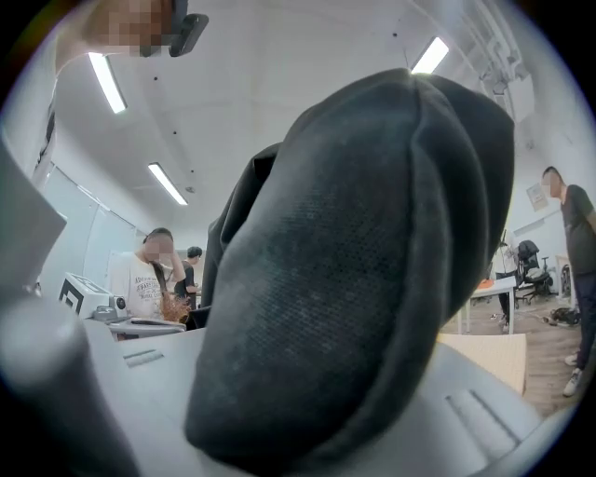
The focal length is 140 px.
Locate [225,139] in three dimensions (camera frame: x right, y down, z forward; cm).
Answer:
(-130.6, -183.2, 205.9)

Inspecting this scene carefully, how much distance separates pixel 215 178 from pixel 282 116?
6.843 ft

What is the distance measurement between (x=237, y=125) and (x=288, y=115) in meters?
0.85

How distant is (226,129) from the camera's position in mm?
1895

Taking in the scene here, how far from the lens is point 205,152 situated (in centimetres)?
221.0

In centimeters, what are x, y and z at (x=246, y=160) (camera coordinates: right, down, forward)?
(-107.3, -165.5, 259.6)

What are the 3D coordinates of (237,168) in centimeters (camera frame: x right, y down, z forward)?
(-133.4, -158.1, 273.9)

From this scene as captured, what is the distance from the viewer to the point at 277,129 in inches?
79.64

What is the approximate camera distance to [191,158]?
2258mm

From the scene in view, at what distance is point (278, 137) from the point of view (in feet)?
7.15

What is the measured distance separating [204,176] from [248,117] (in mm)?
1794

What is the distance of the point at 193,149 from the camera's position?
2.07 m

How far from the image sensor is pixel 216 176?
2863 millimetres

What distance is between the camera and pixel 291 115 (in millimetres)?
1808

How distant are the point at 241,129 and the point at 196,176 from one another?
168.9 cm

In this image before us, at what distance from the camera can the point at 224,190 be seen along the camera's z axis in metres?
3.34
